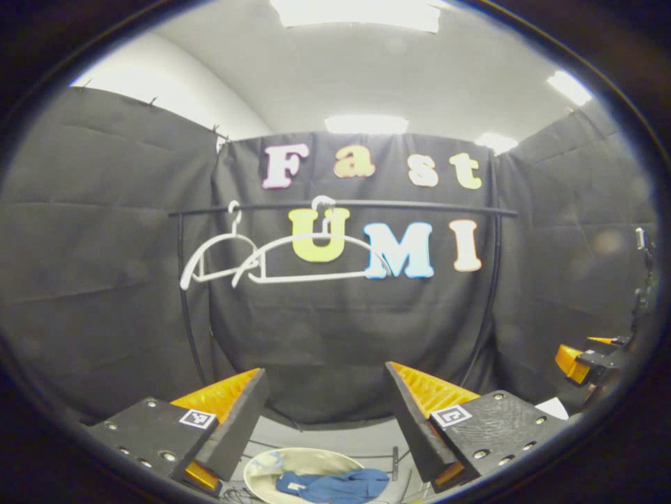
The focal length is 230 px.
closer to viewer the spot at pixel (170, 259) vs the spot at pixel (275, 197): spot at pixel (170, 259)
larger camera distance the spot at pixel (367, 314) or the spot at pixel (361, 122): spot at pixel (361, 122)
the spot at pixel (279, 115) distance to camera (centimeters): 260.9
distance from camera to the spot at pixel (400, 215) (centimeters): 106.2
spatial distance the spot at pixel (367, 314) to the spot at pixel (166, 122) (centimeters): 166.6
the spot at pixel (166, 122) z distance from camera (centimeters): 78.9
